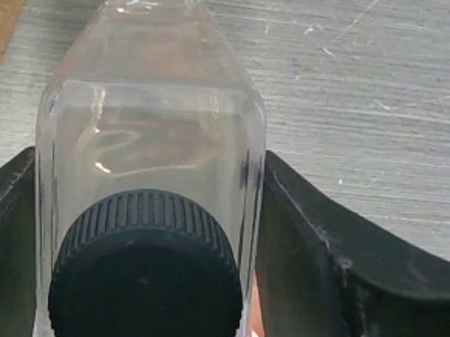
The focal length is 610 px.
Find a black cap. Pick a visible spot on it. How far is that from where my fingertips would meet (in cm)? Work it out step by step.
Where the fingertips would meet: at (148, 161), depth ≈ 14.9 cm
Black cap: at (146, 299), depth ≈ 10.3 cm
Ahead = object depth − fingertip depth = 10.3 − 14.9 = -4.6 cm
Right of the fingertips ≈ 0.0 cm
Down from the fingertips ≈ 1.8 cm
Straight-line distance = √(ahead² + right² + down²) = √((-4.6)² + 0.0² + 1.8²) = 4.9 cm
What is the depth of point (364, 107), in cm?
37.2
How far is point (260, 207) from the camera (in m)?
0.13
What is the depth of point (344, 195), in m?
0.38
